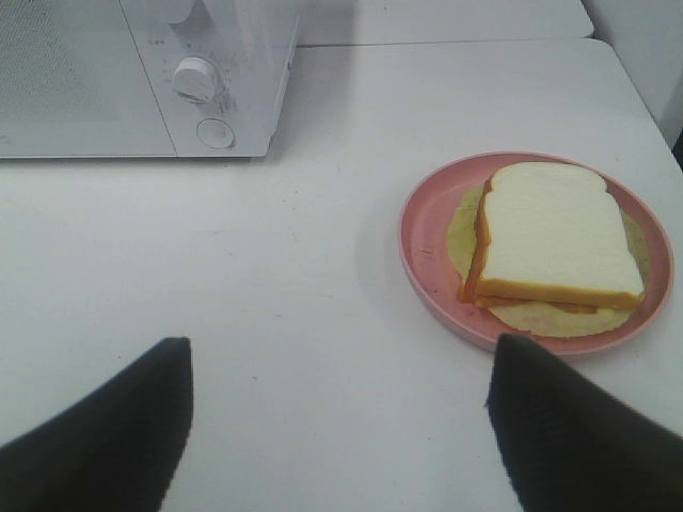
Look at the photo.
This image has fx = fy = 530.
1. What depth does the camera see the sandwich @ (555, 228) at?
roughly 406mm
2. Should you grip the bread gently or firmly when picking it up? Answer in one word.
Gently
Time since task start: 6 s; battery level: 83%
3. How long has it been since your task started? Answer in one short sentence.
It has been 6 seconds since the task started.
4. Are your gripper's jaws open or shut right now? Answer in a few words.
They are open
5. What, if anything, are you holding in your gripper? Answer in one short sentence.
You are not holding anything.
6. Estimate depth: the point at (64, 284).
roughly 466mm
7. the round pink plate @ (418, 251) vs the point at (450, 54), which is further away
the point at (450, 54)
